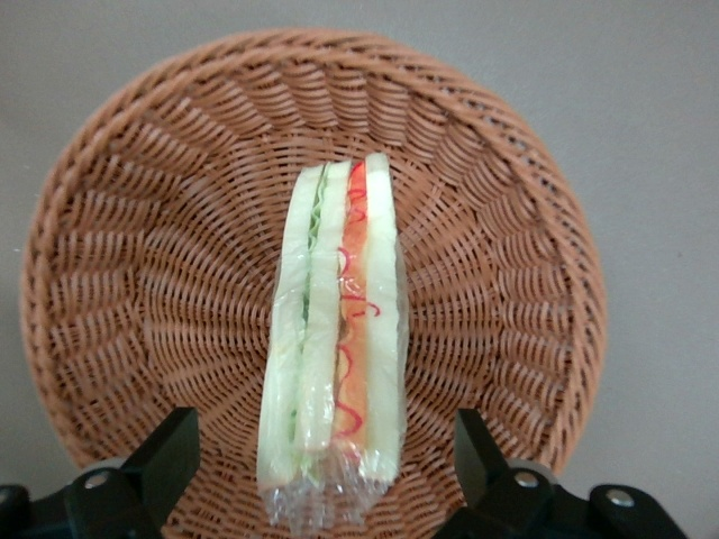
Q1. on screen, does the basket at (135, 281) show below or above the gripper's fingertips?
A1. above

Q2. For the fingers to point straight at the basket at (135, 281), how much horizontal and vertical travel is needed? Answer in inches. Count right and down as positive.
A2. -4.9, -1.3

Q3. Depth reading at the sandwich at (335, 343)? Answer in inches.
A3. 6.4

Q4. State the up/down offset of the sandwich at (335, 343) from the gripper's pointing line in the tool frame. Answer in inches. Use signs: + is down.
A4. -1.1

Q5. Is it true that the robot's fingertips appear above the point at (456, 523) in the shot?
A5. yes

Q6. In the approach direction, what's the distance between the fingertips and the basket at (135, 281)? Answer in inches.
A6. 4.1

